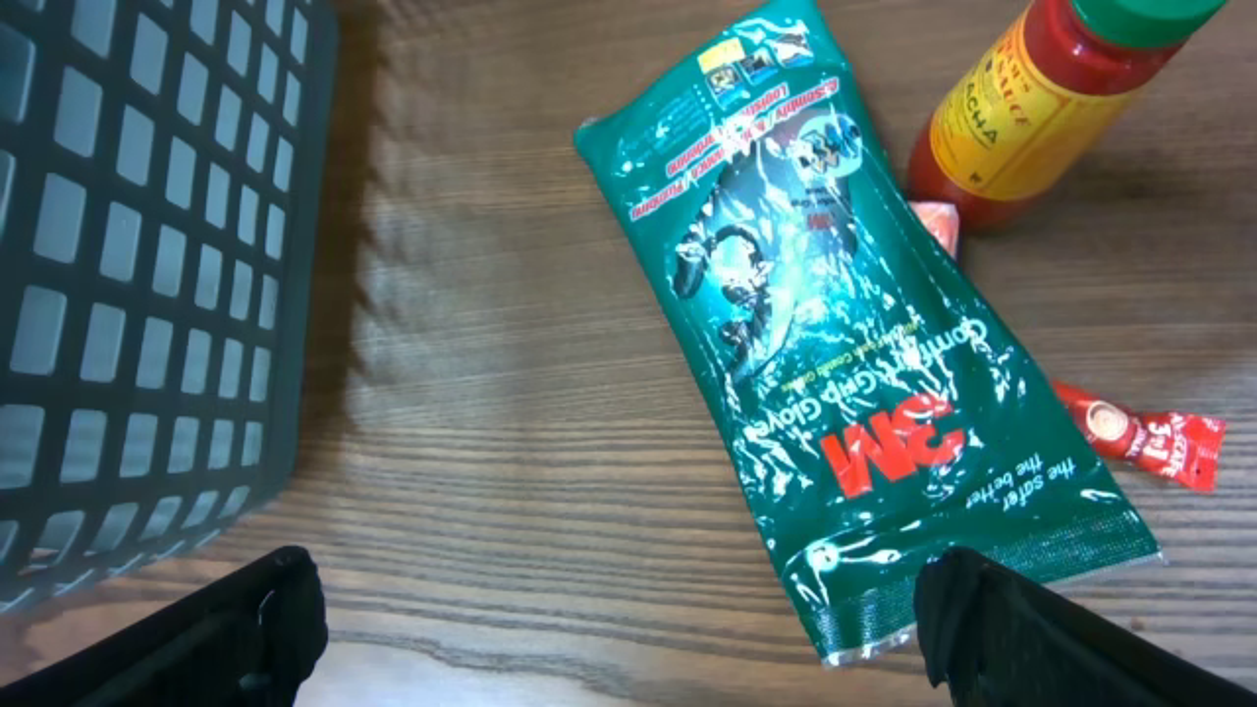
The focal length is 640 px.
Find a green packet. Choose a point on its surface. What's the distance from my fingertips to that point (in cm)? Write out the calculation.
Where the fingertips would meet: at (624, 581), depth: about 9.5 cm
Green packet: at (910, 450), depth: about 27.2 cm
Forward = object depth - fingertip depth = 27.2 - 9.5 = 17.7 cm
Right of the fingertips: about 12.0 cm
Down from the fingertips: about 0.7 cm
Distance = sqrt(forward^2 + right^2 + down^2) = sqrt(17.7^2 + 12.0^2 + 0.7^2) = 21.4 cm
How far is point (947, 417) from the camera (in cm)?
26.6
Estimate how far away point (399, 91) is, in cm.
38.2
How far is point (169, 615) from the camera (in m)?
0.070
